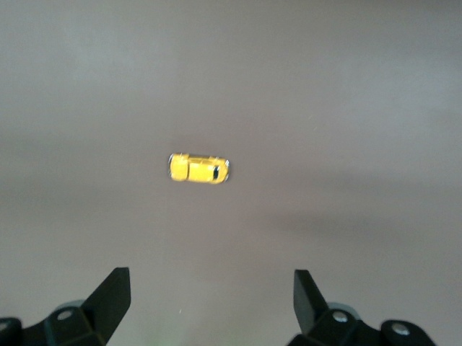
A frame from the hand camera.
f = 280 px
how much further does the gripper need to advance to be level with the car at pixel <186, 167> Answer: 340 millimetres ahead.
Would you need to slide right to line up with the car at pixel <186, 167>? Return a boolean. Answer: False
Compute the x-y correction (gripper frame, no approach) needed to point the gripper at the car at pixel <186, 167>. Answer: Go 68 millimetres left and 32 millimetres up.
